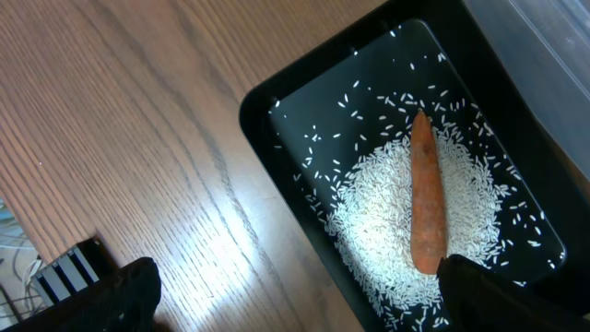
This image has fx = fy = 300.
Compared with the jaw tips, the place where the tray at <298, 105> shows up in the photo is higher.
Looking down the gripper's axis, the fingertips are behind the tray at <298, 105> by 19 centimetres.
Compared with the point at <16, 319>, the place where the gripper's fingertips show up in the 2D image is higher.
